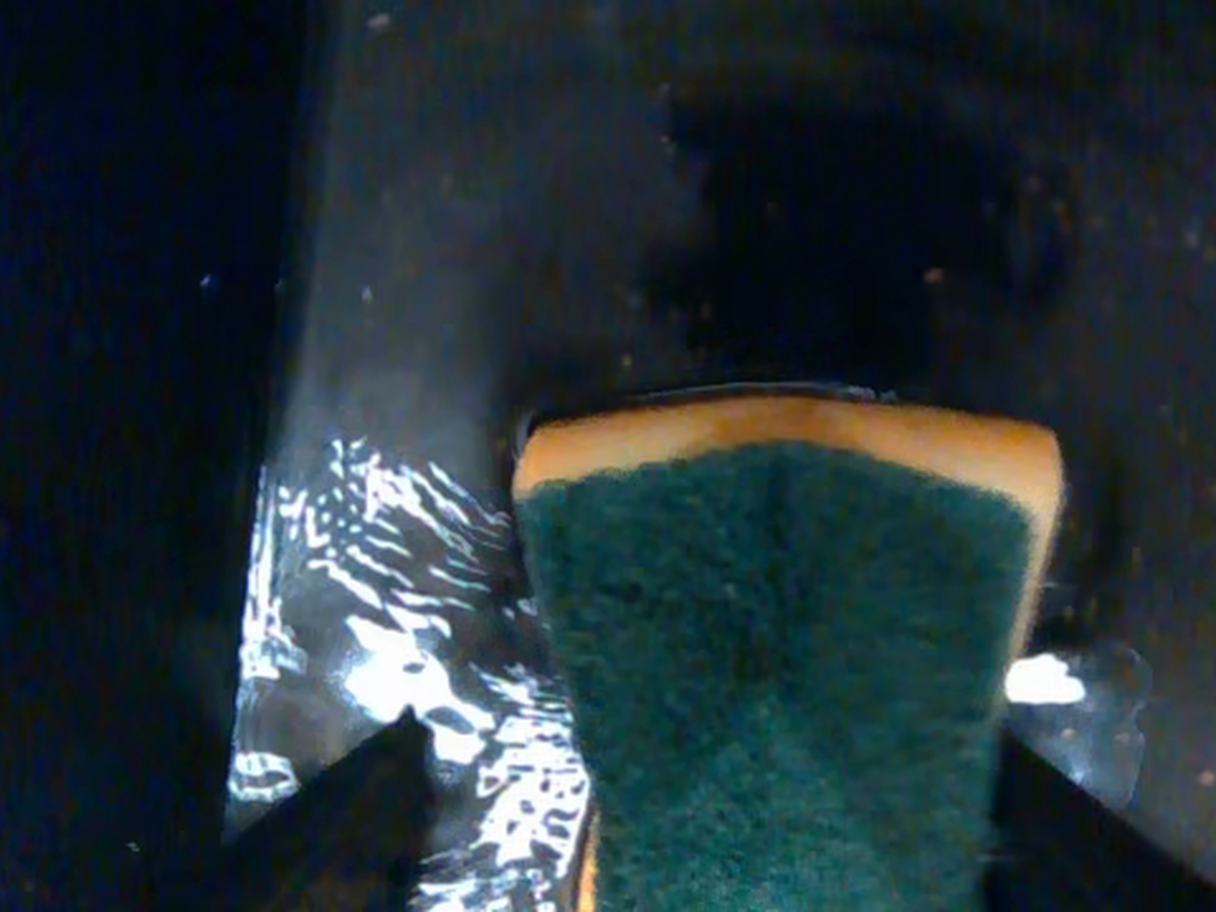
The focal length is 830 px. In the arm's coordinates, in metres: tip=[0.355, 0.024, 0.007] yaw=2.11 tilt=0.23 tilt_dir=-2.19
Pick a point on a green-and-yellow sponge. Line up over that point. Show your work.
Green-and-yellow sponge: pixel (789, 609)
Spot straight below the gripper: (684, 748)
Offset right in the picture ~ 0.010 m
Offset up in the picture ~ 0.024 m
Picture right, in the arm's axes = (cos(yaw), sin(yaw)) = (cos(2.11), sin(2.11)) = (-0.513, 0.858)
Picture up, in the arm's axes = (-sin(yaw), cos(yaw)) = (-0.858, -0.513)
Move = offset right * picture right + offset up * picture up = 0.010 * (-0.513, 0.858) + 0.024 * (-0.858, -0.513) = (-0.026, -0.004) m
Target = tip + move = (0.355, 0.024) + (-0.026, -0.004) = (0.329, 0.020) m
Distance to move = sqrt((-0.026)**2 + (-0.004)**2) = 0.026 m
Lined up before moving (within 0.02 m)? 0.026 >= 0.02, so no
